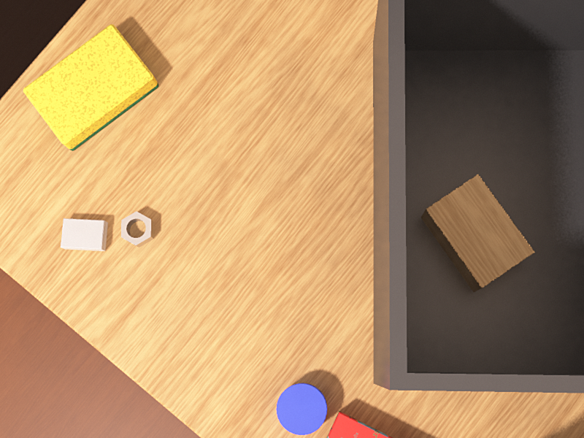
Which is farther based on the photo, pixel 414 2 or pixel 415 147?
pixel 415 147

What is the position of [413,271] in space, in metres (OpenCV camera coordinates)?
(0.103, 0.045, 0.756)

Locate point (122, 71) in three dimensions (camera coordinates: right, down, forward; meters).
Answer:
(-0.147, -0.127, 0.771)

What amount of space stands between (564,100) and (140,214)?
1.246ft

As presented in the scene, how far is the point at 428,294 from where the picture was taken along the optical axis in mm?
753

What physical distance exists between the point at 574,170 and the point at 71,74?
440mm

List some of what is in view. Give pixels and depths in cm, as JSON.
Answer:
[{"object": "sponge", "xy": [91, 87], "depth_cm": 77.0}, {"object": "cylinder", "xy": [301, 409], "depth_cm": 72.0}]

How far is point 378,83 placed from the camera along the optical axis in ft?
2.267

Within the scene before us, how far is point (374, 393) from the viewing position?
744 mm

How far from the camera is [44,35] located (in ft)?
4.147

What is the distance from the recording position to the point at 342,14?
800mm

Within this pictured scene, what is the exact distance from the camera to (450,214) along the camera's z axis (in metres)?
0.721

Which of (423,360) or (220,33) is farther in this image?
(220,33)

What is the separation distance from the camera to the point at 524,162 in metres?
0.767

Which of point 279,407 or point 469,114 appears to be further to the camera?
point 469,114

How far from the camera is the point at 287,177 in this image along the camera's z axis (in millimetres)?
778

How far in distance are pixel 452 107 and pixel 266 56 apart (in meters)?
0.171

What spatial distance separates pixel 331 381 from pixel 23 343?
0.819m
